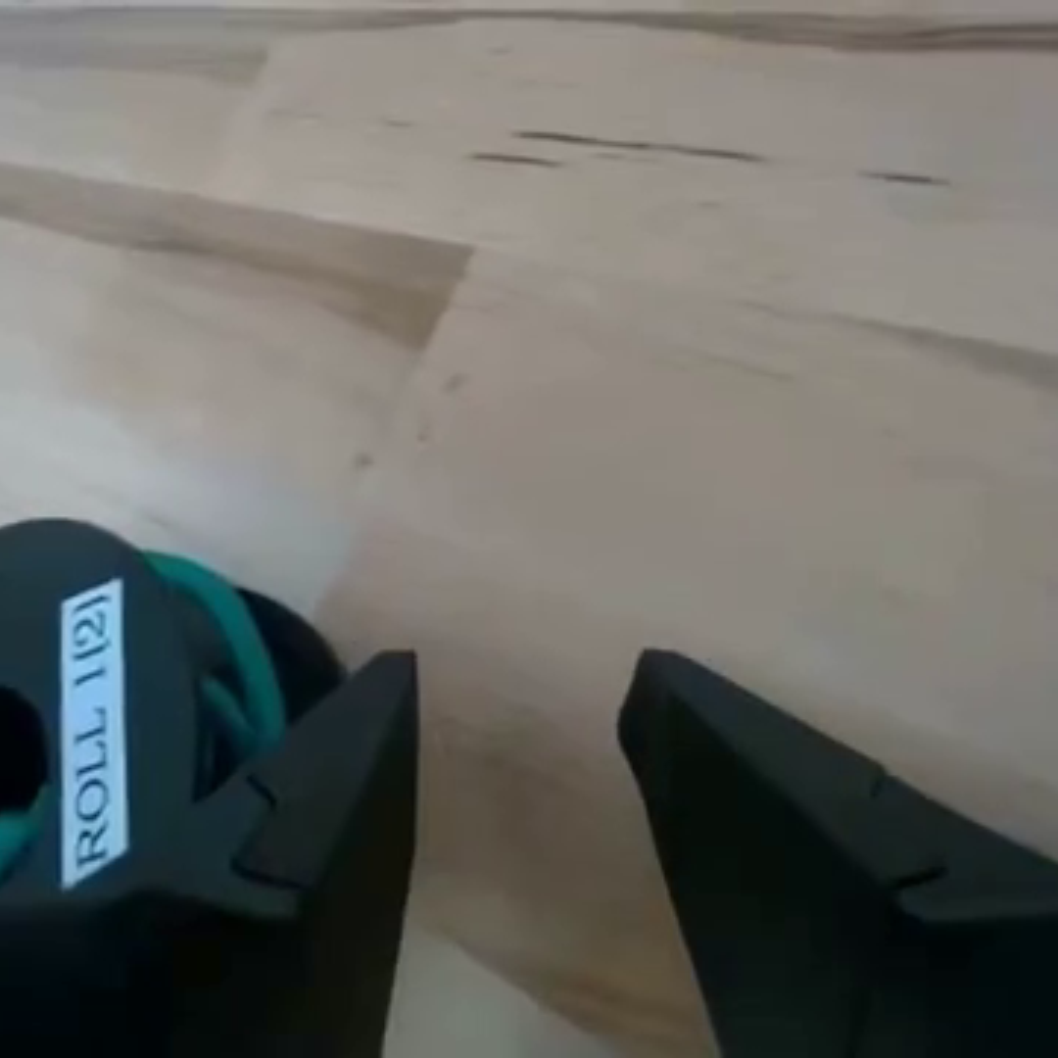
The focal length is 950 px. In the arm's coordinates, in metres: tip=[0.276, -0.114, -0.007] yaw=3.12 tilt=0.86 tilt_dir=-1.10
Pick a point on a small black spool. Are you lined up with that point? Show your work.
Small black spool: pixel (1, 739)
Where the gripper would land if lowered straight down: (564, 688)
Gap right in the picture ≈ -0.056 m
Gap up in the picture ≈ -0.007 m
Picture right, in the arm's axes = (cos(yaw), sin(yaw)) = (cos(3.12), sin(3.12)) = (-1.000, 0.022)
Picture up, in the arm's axes = (-sin(yaw), cos(yaw)) = (-0.022, -1.000)
Move = gap right · picture right + gap up · picture up = -0.056 · (-1.000, 0.022) + (-0.007) · (-0.022, -1.000) = (0.056, 0.006) m
New position = tip + move = (0.276, -0.114) + (0.056, 0.006) = (0.332, -0.108) m
Length of the move = √(0.056² + 0.006²) = 0.056 m
Lined up (within 0.02 m)? 0.056 ≥ 0.02, so no
